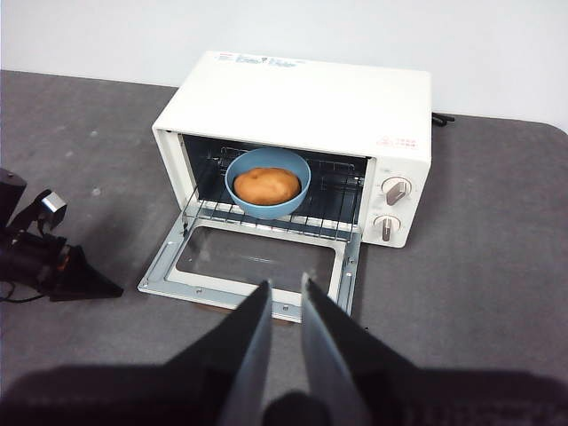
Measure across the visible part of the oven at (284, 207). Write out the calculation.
Real span ≈ 38.5 cm
Opposite edges: (274, 316), (300, 59)
Span in the image = √((300 - 274)² + (316 - 59)²) = 258 px
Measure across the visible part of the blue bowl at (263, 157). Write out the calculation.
Real span ≈ 11.7 cm
Opposite edges: (225, 183), (309, 183)
Span in the image = 309 - 225 = 84 px
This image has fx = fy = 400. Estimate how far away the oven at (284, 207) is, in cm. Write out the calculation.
Distance = focal length × real span / span in the image = 400 × 38.5 / 258 = 59.7 cm
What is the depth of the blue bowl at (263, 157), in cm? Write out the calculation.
Distance = focal length × real span / span in the image = 400 × 11.7 / 84 = 55.7 cm
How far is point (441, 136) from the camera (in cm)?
82.4
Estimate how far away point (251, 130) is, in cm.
51.3
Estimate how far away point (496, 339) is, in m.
0.545
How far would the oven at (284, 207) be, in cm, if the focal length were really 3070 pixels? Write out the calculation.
Distance = focal length × real span / span in the image = 3070 × 38.5 / 258 = 458.1 cm
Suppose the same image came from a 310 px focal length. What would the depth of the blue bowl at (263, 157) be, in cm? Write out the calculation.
Distance = focal length × real span / span in the image = 310 × 11.7 / 84 = 43.2 cm
